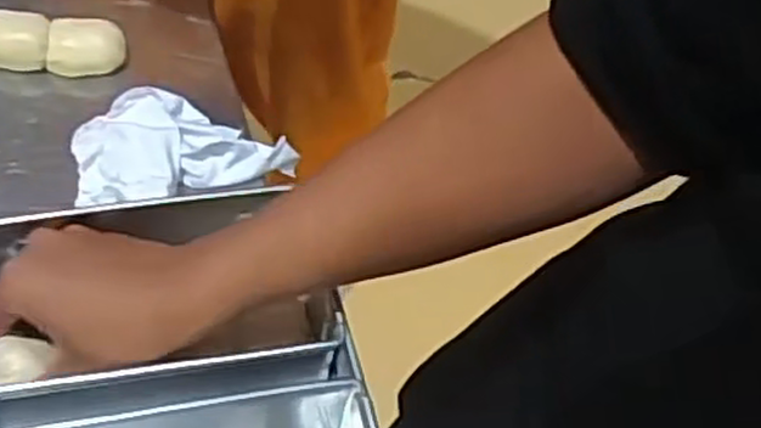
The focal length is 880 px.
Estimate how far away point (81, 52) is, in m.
0.633
